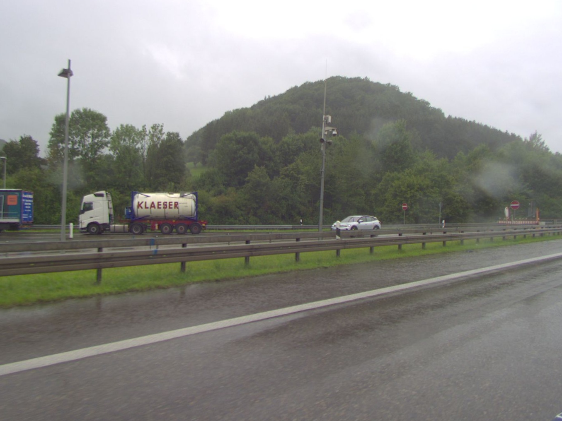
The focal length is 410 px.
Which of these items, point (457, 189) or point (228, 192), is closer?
point (457, 189)

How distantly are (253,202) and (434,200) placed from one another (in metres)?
33.0

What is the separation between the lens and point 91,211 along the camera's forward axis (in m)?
35.5

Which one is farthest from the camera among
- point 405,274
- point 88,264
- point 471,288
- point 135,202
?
point 135,202

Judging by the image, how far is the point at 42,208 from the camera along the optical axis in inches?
2484

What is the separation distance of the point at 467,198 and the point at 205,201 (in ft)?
136

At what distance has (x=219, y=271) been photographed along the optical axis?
32.1 feet

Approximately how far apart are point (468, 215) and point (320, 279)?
54020mm

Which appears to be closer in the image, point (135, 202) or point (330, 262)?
point (330, 262)

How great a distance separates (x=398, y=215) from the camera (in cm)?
5654

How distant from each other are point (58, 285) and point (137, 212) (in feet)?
101

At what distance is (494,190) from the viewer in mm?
59483

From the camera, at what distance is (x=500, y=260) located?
14.6 meters

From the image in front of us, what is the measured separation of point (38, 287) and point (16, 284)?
4.88 feet

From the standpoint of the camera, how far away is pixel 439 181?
196 feet

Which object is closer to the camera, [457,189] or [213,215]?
[457,189]

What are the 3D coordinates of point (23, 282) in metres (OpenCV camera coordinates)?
(-5.59, 1.52, 8.43)

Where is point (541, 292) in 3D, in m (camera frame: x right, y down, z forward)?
(5.02, 1.55, 8.54)

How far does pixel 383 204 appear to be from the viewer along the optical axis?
62.6m

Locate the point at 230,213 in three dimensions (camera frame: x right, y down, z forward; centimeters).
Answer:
(-937, 51, 7510)

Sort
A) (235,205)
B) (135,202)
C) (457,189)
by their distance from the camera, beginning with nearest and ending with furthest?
(135,202), (457,189), (235,205)

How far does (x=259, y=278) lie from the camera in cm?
973

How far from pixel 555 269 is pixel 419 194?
4492 centimetres
